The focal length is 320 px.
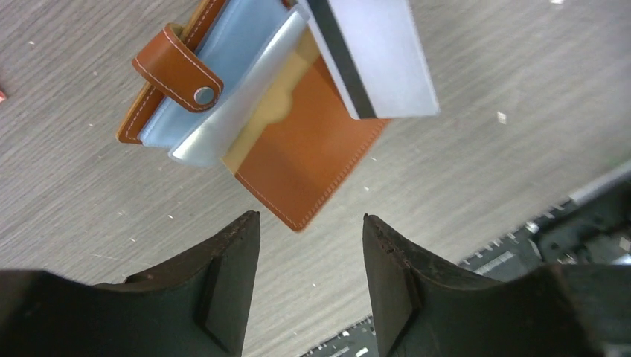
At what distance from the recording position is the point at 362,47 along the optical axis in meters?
0.147

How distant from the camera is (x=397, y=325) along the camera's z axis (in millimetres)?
85

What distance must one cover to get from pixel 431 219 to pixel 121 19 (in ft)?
0.822

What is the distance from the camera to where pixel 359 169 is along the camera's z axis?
0.234 meters

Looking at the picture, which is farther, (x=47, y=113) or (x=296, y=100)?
(x=47, y=113)

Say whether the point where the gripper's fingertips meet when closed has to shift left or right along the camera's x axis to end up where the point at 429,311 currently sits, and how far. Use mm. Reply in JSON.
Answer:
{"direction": "right", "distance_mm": 24}

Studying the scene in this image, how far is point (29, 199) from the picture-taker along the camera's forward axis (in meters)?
0.217

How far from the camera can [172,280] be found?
7.1cm

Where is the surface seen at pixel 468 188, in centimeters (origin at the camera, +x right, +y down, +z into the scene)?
(11.9, 0.6, 24.9)

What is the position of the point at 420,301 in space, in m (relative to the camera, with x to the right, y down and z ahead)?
(0.022, 0.026, 0.068)

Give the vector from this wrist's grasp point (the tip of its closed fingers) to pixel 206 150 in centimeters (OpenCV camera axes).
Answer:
(-5.4, -3.3, 1.7)

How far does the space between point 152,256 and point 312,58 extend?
0.188 meters

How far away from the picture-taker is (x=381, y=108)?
167mm

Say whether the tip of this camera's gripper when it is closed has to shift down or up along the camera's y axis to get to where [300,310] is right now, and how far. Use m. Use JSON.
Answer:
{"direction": "down", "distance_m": 0.093}

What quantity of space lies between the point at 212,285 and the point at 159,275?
13mm

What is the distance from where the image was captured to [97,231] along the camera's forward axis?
0.230 meters

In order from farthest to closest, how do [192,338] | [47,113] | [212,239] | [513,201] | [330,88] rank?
[513,201], [47,113], [330,88], [212,239], [192,338]

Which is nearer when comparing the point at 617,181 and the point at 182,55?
the point at 182,55

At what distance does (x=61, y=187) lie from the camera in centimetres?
21.6

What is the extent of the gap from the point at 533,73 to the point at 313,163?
172mm

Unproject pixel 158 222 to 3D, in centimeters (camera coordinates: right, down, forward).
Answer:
(-11.4, 3.1, 23.3)

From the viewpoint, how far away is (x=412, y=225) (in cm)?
25.6

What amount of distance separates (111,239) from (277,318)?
145 millimetres

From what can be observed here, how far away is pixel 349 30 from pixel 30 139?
21.0 cm

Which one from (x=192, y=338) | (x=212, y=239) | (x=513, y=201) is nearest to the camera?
(x=192, y=338)

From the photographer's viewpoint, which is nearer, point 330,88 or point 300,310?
point 330,88

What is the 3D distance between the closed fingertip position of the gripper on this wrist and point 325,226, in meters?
0.101
